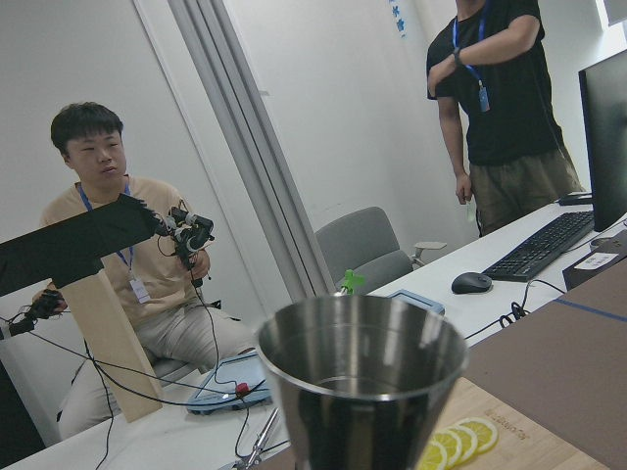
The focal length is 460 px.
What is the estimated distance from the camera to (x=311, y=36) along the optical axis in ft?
8.673

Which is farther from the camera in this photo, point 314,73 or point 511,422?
point 314,73

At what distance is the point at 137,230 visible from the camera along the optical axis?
115.0cm

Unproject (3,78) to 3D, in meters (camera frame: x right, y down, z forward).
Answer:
(-1.478, -0.756, 2.153)

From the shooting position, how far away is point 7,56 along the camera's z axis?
215.5 cm

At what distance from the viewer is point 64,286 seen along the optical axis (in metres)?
1.113

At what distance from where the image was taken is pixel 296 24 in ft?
8.560

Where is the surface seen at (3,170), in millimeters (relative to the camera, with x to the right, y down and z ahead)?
(-1488, -320, 2172)

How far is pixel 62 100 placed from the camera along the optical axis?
2242 mm

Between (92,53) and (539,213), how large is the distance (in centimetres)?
217.9

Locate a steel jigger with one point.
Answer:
(363,383)

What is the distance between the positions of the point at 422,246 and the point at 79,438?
155.7 centimetres

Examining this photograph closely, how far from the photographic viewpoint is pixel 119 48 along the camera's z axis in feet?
7.560

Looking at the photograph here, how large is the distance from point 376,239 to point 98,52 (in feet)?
5.486

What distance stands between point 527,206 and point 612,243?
84.1 centimetres

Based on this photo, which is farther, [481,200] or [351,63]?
[351,63]

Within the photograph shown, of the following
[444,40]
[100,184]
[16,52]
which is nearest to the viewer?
[100,184]

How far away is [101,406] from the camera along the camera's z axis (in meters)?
1.318
